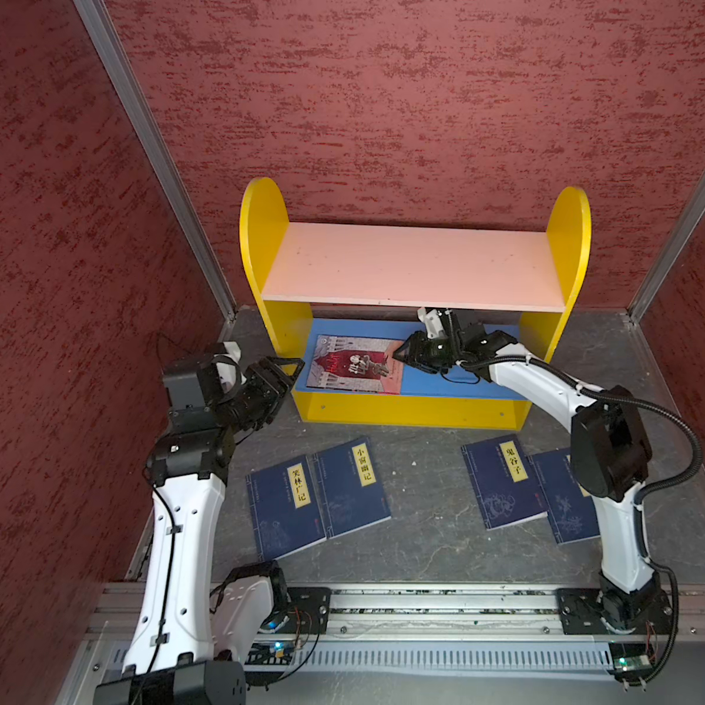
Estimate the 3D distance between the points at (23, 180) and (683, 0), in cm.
107.5
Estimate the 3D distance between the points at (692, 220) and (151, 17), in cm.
118.5
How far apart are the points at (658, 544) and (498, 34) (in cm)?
99.7
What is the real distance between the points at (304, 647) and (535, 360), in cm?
61.5
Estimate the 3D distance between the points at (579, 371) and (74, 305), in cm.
109.3
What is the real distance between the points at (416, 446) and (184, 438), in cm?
54.8
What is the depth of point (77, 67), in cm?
71.2
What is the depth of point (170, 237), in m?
0.986
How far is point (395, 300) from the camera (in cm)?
68.3
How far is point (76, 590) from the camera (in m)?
0.714
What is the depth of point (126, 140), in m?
0.836
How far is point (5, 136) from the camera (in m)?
0.581
